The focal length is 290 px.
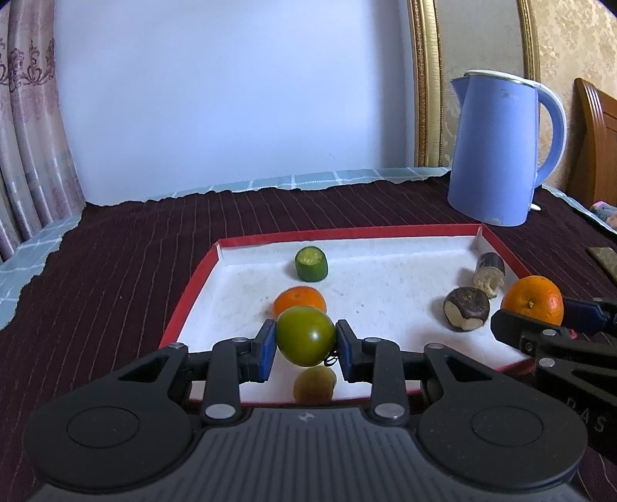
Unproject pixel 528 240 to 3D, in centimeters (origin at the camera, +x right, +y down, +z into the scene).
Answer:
(32.0, -2.3, 32.4)

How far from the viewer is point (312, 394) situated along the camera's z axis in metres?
0.161

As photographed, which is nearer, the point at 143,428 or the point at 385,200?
the point at 143,428

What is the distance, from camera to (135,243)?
0.402 m

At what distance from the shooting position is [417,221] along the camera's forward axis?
15.51 inches

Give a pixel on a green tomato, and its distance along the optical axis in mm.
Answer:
(305, 335), 133 mm

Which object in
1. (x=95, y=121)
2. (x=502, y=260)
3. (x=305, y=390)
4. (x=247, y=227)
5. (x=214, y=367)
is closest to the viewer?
(x=214, y=367)

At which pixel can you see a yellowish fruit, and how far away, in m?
(314, 382), 0.168 m

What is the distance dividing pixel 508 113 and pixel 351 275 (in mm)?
327

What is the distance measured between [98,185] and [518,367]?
4.096ft

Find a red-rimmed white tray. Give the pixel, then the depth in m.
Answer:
(347, 233), 0.309 m

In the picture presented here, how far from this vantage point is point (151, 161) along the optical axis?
2.752 ft

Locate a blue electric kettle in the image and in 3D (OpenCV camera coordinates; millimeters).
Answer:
(498, 151), at (278, -152, 329)

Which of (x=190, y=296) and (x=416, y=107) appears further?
(x=416, y=107)

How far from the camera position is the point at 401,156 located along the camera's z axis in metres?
0.802

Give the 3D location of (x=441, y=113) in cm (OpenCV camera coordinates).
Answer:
(35.2, -37.2, 62.3)

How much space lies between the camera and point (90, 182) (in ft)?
2.874

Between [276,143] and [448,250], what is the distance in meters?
0.645

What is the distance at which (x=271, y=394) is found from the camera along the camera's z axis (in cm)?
18.7

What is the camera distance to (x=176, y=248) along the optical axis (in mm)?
376

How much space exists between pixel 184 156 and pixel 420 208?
29.26 inches
